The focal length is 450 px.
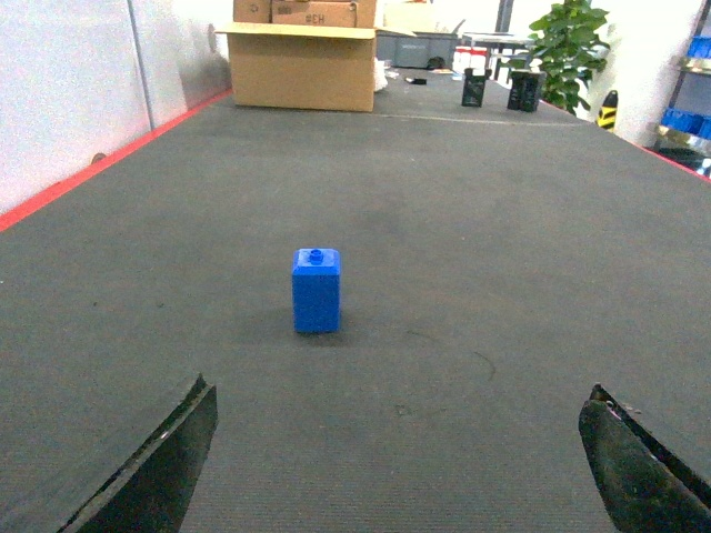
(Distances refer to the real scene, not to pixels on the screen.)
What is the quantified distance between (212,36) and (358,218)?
1.295 metres

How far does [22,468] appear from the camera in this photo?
0.308 meters

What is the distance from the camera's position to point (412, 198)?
793 millimetres

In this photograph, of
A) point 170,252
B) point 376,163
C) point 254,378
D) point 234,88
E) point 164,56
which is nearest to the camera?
point 254,378

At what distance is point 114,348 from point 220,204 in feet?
1.201

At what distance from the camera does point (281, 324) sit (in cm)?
45.5

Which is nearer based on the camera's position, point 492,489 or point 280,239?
point 492,489

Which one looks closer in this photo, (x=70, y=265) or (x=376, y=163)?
(x=70, y=265)

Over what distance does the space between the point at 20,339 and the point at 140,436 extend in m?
0.449

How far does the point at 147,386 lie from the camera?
37.6cm

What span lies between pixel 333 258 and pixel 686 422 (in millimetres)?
329

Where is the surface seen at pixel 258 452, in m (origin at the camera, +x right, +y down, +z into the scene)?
(-0.078, 0.127, 0.326)

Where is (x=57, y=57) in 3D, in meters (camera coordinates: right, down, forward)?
(-0.547, -0.394, 0.790)

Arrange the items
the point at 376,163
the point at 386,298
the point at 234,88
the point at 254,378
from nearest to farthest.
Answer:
the point at 254,378
the point at 386,298
the point at 376,163
the point at 234,88

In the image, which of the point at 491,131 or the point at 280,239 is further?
the point at 491,131

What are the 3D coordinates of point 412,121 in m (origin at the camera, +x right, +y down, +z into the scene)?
(0.145, -0.482, 1.374)

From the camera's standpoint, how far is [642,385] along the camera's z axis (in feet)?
1.307

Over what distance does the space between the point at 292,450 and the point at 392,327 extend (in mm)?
171

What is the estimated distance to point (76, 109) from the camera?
2.776 feet

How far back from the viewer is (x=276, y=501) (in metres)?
0.295

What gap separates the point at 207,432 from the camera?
0.098 m

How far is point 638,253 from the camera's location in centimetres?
63.6

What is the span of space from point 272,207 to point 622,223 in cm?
57.8
